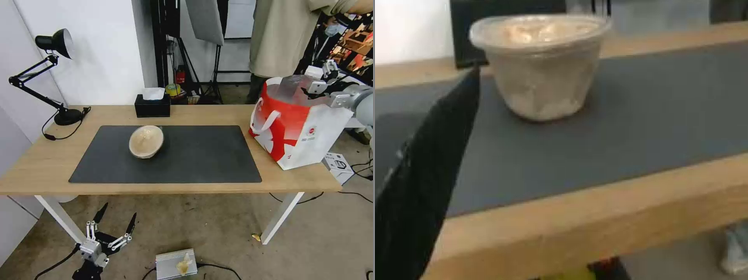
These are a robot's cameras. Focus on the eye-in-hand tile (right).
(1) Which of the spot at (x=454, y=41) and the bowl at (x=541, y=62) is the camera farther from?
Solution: the spot at (x=454, y=41)
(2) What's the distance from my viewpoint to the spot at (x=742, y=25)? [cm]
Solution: 88.0 cm
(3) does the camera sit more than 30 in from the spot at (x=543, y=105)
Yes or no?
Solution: no
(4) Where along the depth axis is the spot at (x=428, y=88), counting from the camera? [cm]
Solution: 60.2 cm
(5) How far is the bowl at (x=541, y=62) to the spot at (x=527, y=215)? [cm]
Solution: 12.7 cm
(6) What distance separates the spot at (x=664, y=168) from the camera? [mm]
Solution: 304 mm
